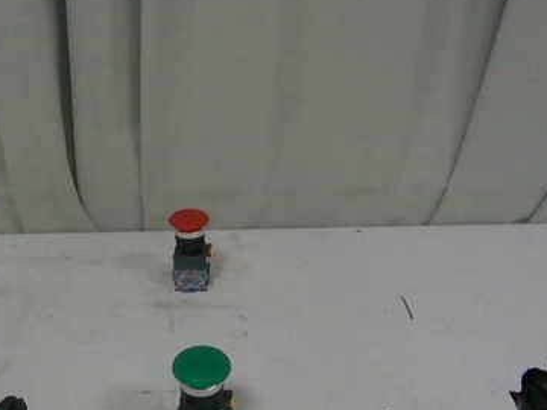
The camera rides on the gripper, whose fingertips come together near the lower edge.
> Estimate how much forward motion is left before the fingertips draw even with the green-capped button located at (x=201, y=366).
0.230m.
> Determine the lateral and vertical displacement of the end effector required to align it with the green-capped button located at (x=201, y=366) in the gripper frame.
Left by 0.008m, then down by 0.184m.
